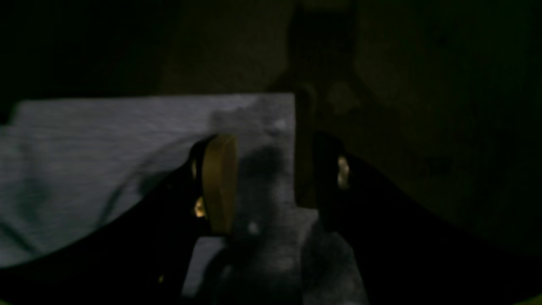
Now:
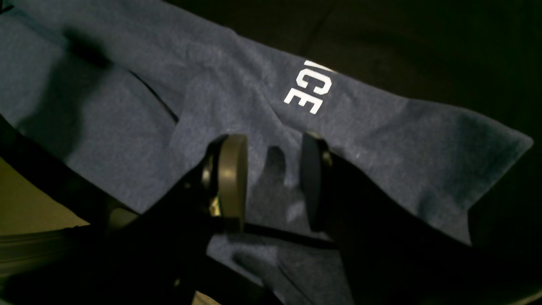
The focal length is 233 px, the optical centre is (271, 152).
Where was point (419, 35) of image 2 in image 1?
[342, 48]
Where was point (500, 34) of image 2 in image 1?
[497, 17]
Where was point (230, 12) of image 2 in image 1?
out of view
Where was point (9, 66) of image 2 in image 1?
out of view
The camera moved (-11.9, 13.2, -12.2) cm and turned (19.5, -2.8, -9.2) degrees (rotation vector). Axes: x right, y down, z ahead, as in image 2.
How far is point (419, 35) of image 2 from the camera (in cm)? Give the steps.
Same point in image 1: (342, 48)
Lens distortion: small
Without the rotation = (342, 48) rotated by (-19.5, 2.8, 9.2) degrees = (357, 145)
Parallax in y = 145 - 35 = 110 px
Pixels from centre = 145 - 152 = -7 px
Depth = (focal length * move down - pixels from centre * move ahead) / parallax = (233 * 13.2 - (-7) * (-12.2)) / 110 = (3075.6 - 85.4) / 110 = 2990.2 / 110 = 27.2 cm
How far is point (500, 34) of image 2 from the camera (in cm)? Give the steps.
Same point in image 1: (497, 17)
Lens distortion: small
Without the rotation = (497, 17) rotated by (-19.5, 2.8, 9.2) degrees = (507, 139)
Parallax in y = 139 - 34 = 105 px
Pixels from centre = 139 - 152 = -13 px
Depth = (focal length * move down - pixels from centre * move ahead) / parallax = (233 * 13.2 - (-13) * (-12.2)) / 105 = (3075.6 - 158.6) / 105 = 2917 / 105 = 27.8 cm
